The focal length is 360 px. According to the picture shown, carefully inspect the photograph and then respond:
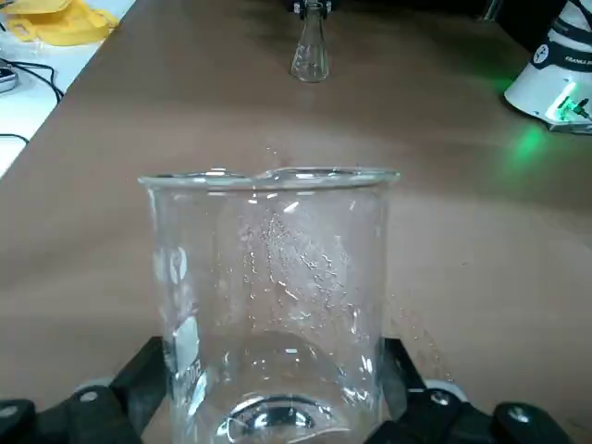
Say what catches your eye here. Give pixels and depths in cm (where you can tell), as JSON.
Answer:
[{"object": "clear straight-sided glass beaker", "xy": [273, 306]}, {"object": "flask", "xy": [310, 51], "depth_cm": 78.3}]

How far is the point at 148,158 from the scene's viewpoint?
0.563 m

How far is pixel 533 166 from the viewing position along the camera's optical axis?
26.67 inches

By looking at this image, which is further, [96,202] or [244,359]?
[96,202]

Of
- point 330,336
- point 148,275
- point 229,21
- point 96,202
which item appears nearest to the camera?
point 330,336

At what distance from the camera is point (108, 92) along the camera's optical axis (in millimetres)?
679

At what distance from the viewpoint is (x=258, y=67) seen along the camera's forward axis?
819 millimetres

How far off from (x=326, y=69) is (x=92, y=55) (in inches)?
20.06

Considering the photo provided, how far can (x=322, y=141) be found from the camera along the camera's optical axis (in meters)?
0.652

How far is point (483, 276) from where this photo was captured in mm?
482

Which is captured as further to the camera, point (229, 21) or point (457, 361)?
point (229, 21)

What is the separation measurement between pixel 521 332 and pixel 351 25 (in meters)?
0.993

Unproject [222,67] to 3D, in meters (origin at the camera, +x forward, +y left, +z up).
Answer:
(0.801, 0.169, 0.359)

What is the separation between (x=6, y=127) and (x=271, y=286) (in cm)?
59.8

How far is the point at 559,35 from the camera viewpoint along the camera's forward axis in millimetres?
717

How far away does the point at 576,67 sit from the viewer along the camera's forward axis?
0.723 metres

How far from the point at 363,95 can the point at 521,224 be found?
42.0 centimetres

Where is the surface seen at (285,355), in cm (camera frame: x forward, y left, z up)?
(22.0, 0.8, -7.9)
